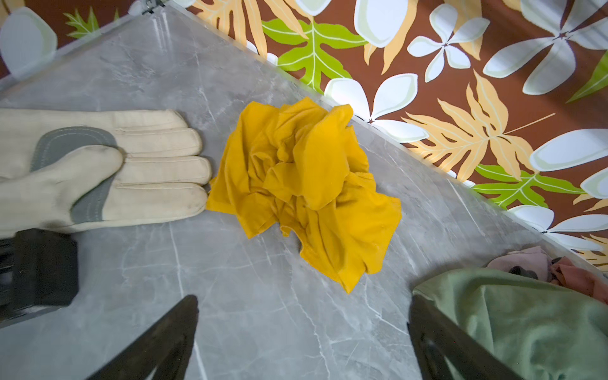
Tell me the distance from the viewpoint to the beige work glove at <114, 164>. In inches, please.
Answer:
8.9
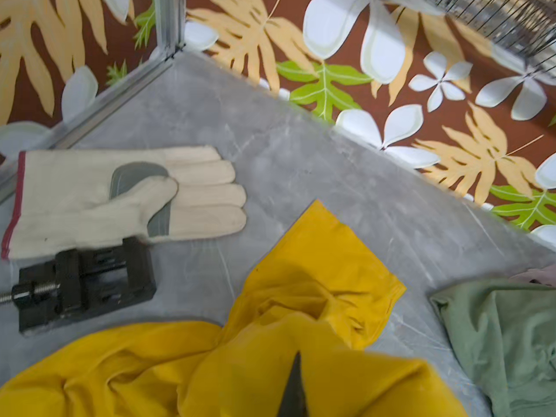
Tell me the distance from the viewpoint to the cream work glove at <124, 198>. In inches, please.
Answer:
14.8
